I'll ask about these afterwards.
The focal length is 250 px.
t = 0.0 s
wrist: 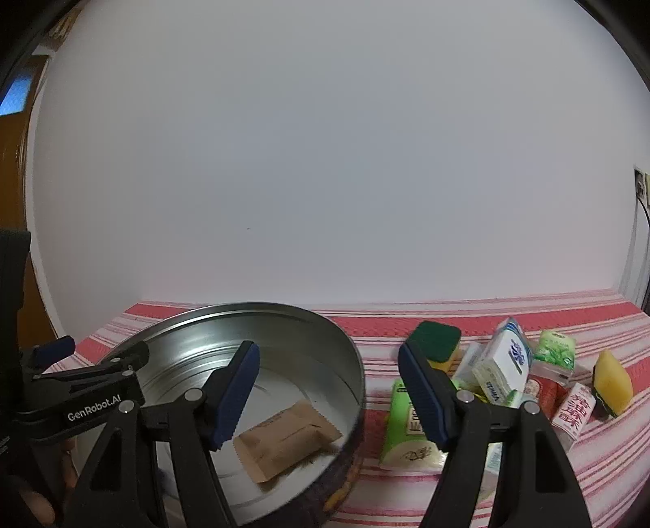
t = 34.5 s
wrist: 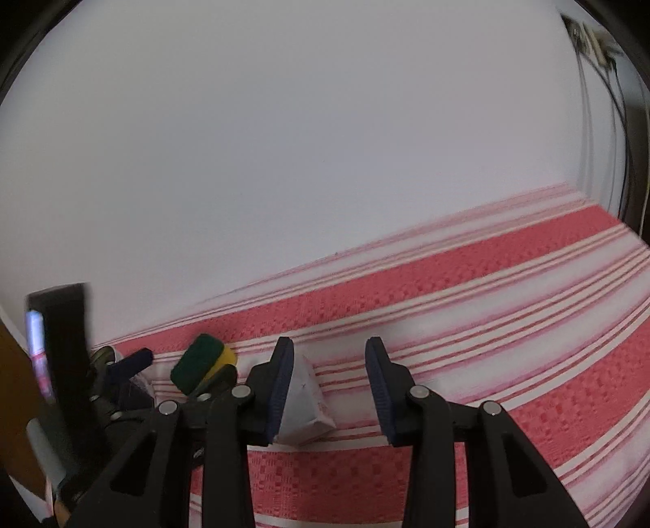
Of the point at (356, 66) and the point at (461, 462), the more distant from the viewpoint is the point at (356, 66).
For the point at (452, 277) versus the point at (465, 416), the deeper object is the point at (452, 277).
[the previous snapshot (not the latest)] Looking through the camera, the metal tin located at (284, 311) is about 0.268 m away.
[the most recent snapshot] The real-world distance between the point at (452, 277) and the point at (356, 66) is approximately 0.253 m.
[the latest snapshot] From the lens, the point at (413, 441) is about 0.065 m away.
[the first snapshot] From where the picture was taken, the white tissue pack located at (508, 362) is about 0.163 m away.
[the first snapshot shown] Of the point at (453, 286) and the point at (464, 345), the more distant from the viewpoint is the point at (453, 286).
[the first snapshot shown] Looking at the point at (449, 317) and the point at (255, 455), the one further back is the point at (449, 317).
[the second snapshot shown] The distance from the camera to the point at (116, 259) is 0.354 m.
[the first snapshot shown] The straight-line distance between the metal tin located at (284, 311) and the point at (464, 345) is 0.214 m.
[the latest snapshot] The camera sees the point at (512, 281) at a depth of 0.194 m.
